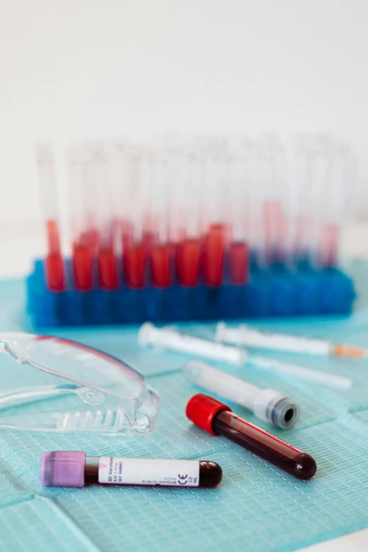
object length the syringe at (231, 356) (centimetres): 12.7
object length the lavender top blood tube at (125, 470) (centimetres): 8.2
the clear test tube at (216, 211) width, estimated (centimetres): 1.4
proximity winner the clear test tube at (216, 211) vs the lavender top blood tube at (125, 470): lavender top blood tube
